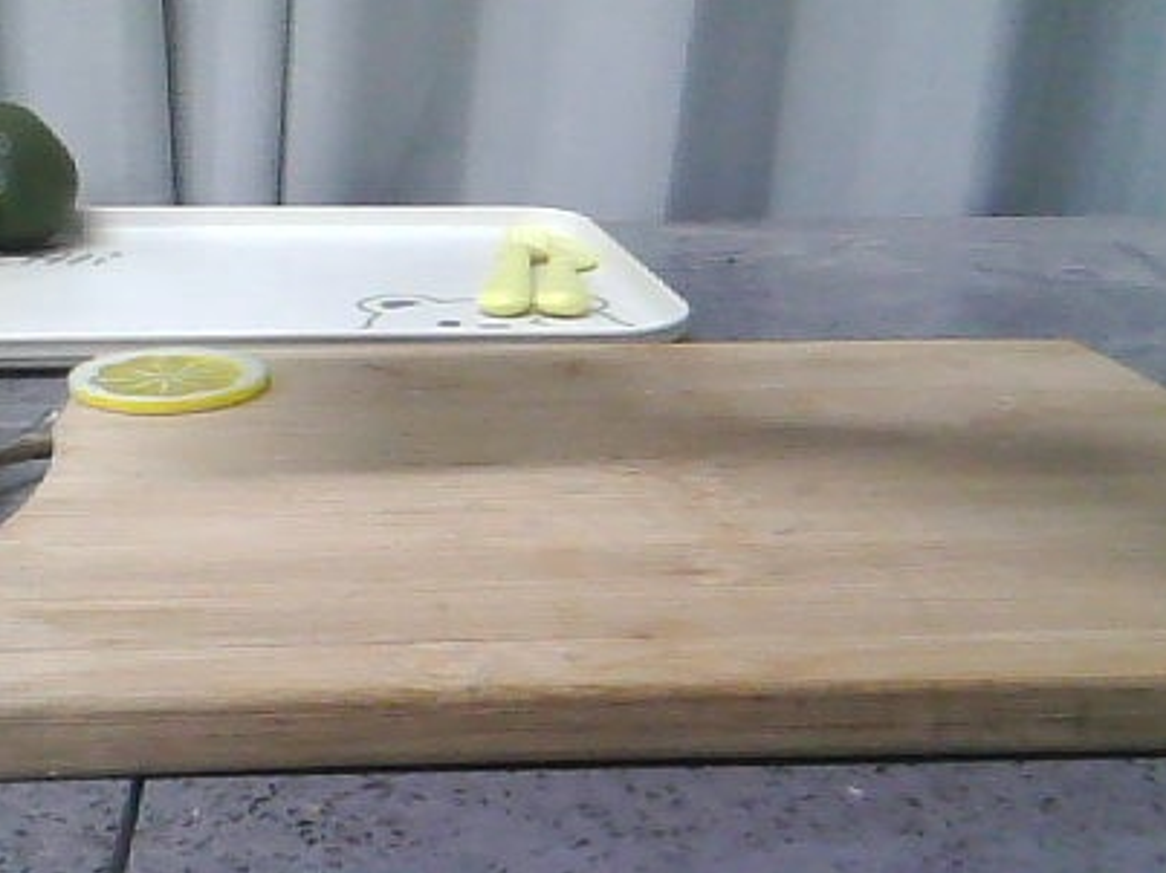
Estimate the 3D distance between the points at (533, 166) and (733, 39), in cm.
13.2
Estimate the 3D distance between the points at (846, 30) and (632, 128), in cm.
15.0
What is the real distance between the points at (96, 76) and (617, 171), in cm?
29.0
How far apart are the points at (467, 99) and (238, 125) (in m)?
0.150
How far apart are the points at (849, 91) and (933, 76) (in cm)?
4.9
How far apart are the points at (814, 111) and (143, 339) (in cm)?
53.3
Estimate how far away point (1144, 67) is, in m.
0.817
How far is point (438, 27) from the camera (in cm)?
81.6
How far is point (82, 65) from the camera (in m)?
0.751
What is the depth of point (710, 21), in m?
0.795
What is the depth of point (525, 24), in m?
0.813
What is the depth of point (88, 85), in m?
0.753
